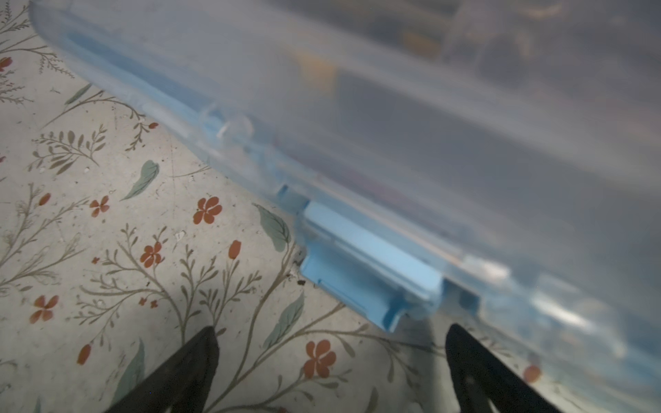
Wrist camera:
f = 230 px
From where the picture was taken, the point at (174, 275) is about 12 cm away.
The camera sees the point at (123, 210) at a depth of 14 cm.
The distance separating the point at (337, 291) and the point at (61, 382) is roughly 14 cm.
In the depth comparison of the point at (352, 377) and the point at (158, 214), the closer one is the point at (352, 377).
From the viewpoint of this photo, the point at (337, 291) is 11 cm away.
